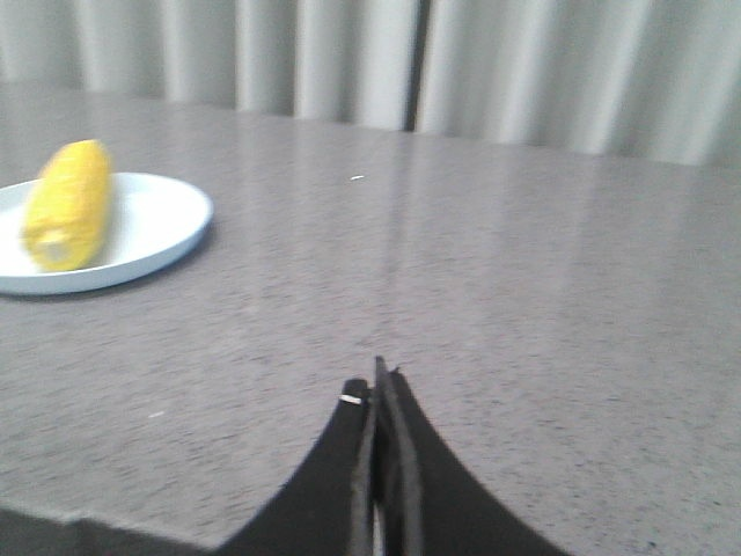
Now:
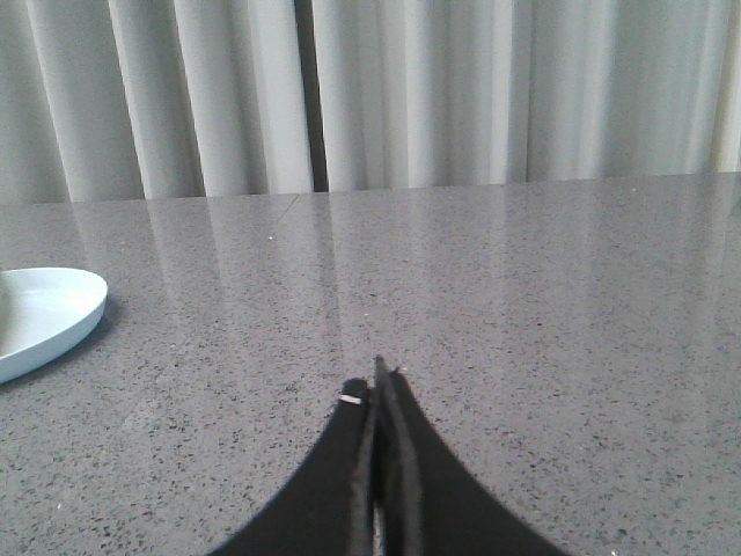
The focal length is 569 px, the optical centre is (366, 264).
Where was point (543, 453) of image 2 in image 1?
[590, 455]
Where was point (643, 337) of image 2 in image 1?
[711, 357]
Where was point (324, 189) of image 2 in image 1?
[416, 130]
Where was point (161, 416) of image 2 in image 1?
[246, 346]
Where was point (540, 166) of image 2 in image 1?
[642, 141]
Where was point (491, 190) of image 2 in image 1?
[585, 160]
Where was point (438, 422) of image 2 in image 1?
[496, 404]
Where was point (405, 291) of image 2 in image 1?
[481, 261]
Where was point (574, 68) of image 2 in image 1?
[705, 43]
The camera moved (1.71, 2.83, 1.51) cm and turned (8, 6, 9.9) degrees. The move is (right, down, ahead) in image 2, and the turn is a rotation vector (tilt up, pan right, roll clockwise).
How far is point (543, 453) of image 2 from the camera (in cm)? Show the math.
Match in image 1: (590, 455)
Lens distortion: small
Corrected for the turn = (590, 455) rotated by (-8, -6, -9.9) degrees = (570, 500)
Parallax in y = 500 - 453 = 47 px
Pixels from centre = 500 - 264 = 236 px
Depth = (focal length * move down - pixels from centre * move ahead) / parallax = (569 * 2.83 - 236 * 1.51) / 47 = (1610.27 - 356.36) / 47 = 1253.91 / 47 = 26.7 cm
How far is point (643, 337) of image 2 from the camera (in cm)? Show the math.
Match in image 1: (711, 357)
Lens distortion: small
Corrected for the turn = (711, 357) rotated by (-8, -6, -9.9) degrees = (659, 378)
Parallax in y = 378 - 337 = 41 px
Pixels from centre = 378 - 264 = 114 px
Depth = (focal length * move down - pixels from centre * move ahead) / parallax = (569 * 2.83 - 114 * 1.51) / 41 = (1610.27 - 172.14) / 41 = 1438.13 / 41 = 35.1 cm
